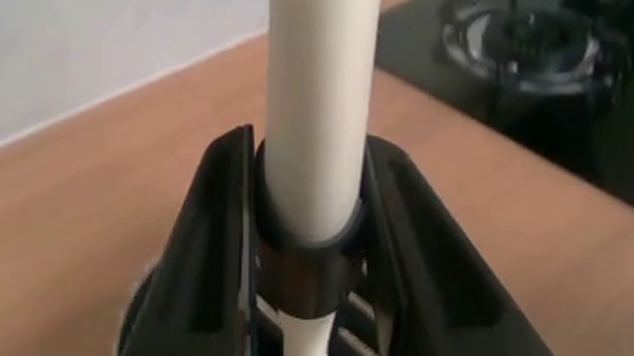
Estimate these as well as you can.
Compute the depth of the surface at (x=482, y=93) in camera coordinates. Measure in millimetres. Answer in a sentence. From the viewpoint of this photo, the surface at (x=482, y=93) is 685 mm away.
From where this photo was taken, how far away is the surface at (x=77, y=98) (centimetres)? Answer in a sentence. From the viewpoint of this photo, the surface at (x=77, y=98) is 65.4 cm away.
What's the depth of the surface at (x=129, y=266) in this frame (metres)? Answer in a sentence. The surface at (x=129, y=266) sits 0.483 m from the camera.
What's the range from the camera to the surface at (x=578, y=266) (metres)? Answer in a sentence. The distance from the camera to the surface at (x=578, y=266) is 0.506 m.
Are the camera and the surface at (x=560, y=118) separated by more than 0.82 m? No.
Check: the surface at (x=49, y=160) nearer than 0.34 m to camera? No.
